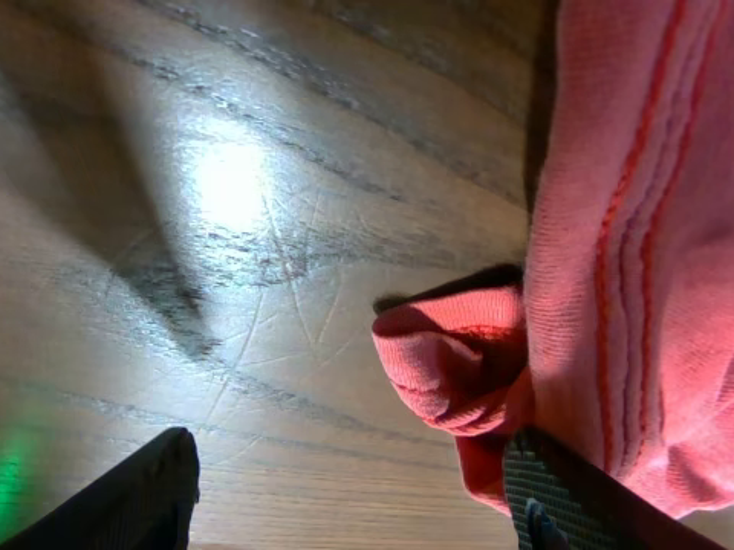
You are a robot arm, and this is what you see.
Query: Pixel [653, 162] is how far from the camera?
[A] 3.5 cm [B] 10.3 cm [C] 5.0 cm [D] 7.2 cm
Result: [D]
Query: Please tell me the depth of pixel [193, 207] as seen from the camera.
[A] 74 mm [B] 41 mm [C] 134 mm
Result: [A]
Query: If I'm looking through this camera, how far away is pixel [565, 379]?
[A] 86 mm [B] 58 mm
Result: [A]
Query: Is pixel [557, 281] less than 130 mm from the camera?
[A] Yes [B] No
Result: [A]
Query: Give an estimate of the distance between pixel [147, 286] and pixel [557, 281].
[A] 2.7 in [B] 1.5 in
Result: [A]
